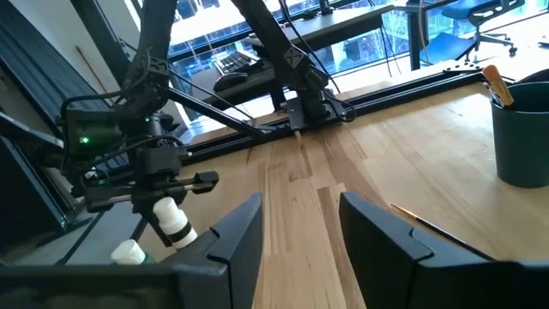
Q: Is 0.1 m more than the distance from the fingertips to the white cap at x=129, y=254? Answer yes or no.
A: No
